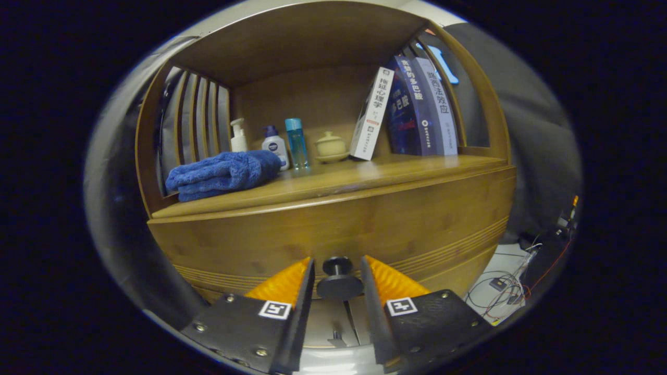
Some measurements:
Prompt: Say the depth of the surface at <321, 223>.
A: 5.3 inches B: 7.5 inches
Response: A

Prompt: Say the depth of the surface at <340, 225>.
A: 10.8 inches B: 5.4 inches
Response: B

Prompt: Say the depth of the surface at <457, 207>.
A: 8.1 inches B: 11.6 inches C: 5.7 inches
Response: C

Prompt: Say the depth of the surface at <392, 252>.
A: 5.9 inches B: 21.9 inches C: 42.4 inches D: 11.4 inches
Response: A

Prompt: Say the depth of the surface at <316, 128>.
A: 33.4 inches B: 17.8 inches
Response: B

